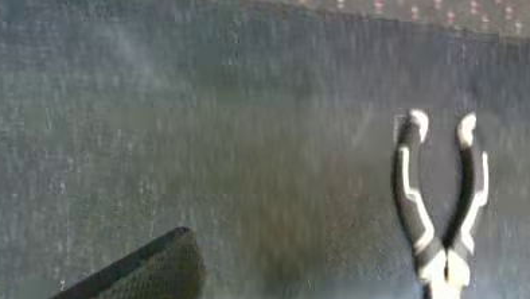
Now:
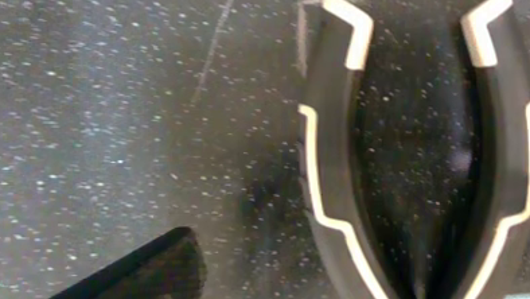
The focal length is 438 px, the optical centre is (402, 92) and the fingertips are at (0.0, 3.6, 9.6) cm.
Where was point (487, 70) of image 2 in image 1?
[469, 148]
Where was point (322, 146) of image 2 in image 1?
[410, 161]
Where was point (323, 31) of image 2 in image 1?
[411, 123]
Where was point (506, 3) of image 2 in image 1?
[474, 122]
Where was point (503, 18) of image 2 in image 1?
[474, 126]
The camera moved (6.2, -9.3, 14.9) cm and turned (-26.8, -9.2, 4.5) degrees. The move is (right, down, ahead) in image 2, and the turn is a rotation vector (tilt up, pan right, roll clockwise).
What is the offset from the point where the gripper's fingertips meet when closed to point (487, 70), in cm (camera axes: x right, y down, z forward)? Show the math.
In image 1: (469, 148)
Lens distortion: small
Corrected for the turn = (469, 148) rotated by (26.8, 9.2, -4.5) degrees = (547, -75)
Parallax in y = -75 − 70 = -145 px
Pixels from centre = -75 − 92 = -167 px
Depth = (focal length × move down − pixels from centre × move ahead) ÷ parallax = (438 × (-9.3) − (-167) × 14.9) ÷ (-145) = (-4073.4 − (-2488.3)) ÷ (-145) = -1585.1 ÷ (-145) = 10.9 cm
Right of the camera = (x − centre x) × depth ÷ focal length = (487 − 402) × 10.9 ÷ 438 = 2.1 cm
Down from the camera = (y − centre y) × depth ÷ focal length = (70 − 92) × 10.9 ÷ 438 = -0.5 cm
From the fingertips = (right, down, depth) − fingertips = (2.1, -0.5, 10.9) − (0.0, 3.6, 9.6) = (2.1, -4.1, 1.3) cm
Would the fingertips close on that exact spot? no
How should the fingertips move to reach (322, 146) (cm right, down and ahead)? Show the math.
In image 1: (410, 161)
Lens distortion: small
Corrected for the turn = (410, 161) rotated by (26.8, 9.2, -4.5) degrees = (481, -54)
Parallax in y = -54 − 146 = -200 px
Pixels from centre = -54 − 92 = -146 px
Depth = (focal length × move down − pixels from centre × move ahead) ÷ parallax = (438 × (-9.3) − (-146) × 14.9) ÷ (-200) = (-4073.4 − (-2175.4)) ÷ (-200) = -1898 ÷ (-200) = 9.5 cm
Right of the camera = (x − centre x) × depth ÷ focal length = (322 − 402) × 9.5 ÷ 438 = -1.7 cm
Down from the camera = (y − centre y) × depth ÷ focal length = (146 − 92) × 9.5 ÷ 438 = 1.2 cm
From the fingertips = (right, down, depth) − fingertips = (-1.7, 1.2, 9.5) − (0.0, 3.6, 9.6) = (-1.7, -2.4, -0.1) cm
Would the fingertips close on that exact spot? no
